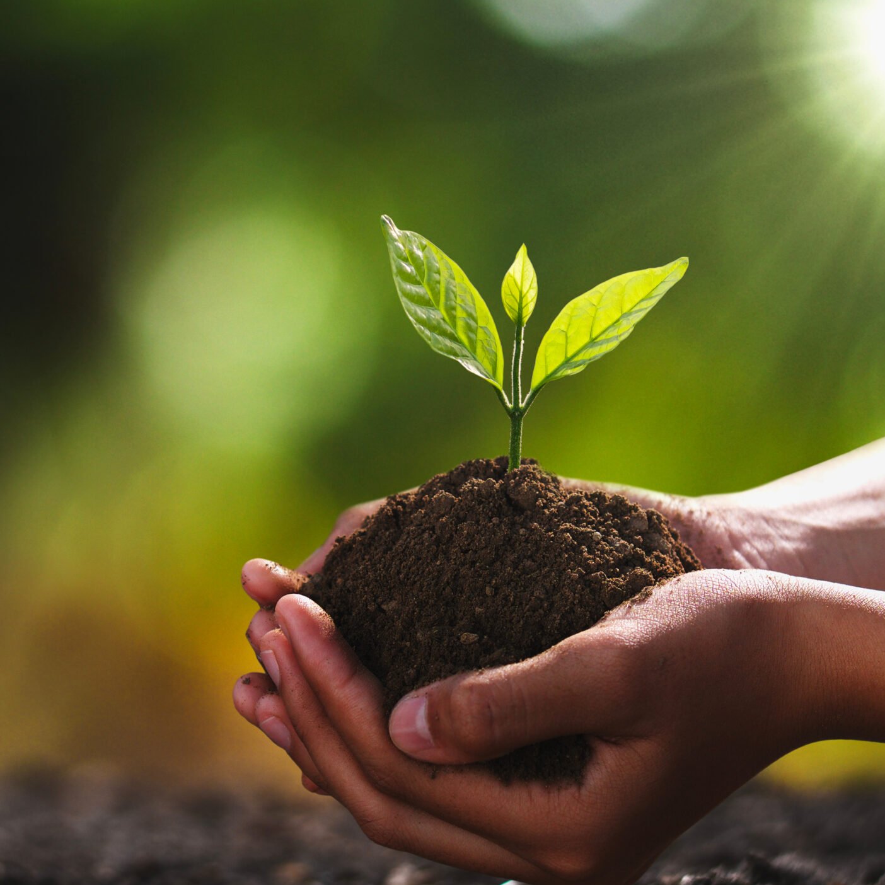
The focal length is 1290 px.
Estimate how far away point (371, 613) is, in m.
0.343
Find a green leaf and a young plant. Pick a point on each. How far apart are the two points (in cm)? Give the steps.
Green leaf: at (443, 304), depth ≈ 35.3 cm
Young plant: at (519, 292), depth ≈ 36.0 cm
Offset in the image plane ≈ 2.2 cm
Depth offset = 36.0 - 35.3 = 0.7 cm
Distance = sqrt(offset in the image plane^2 + depth offset^2) = sqrt(2.2^2 + 0.7^2) = 2.3 cm
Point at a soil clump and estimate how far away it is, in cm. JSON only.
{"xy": [491, 583], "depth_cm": 33.0}
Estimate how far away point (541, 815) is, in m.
0.307
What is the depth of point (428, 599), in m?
0.333
